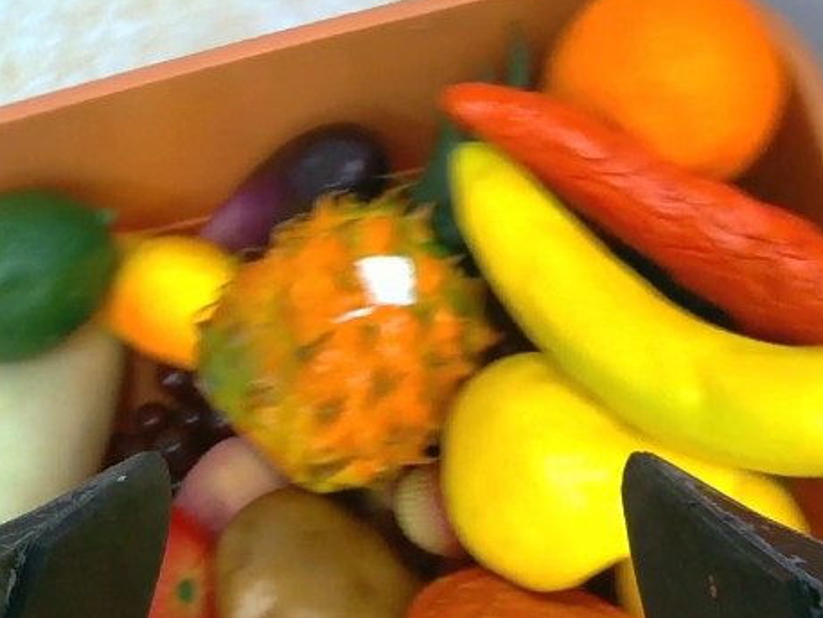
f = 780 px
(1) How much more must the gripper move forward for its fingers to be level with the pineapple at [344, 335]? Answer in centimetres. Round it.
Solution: 9
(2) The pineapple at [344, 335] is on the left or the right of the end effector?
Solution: left
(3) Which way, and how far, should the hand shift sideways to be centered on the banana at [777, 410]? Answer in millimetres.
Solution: 96 to the right
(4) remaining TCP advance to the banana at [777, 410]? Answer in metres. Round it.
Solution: 0.04
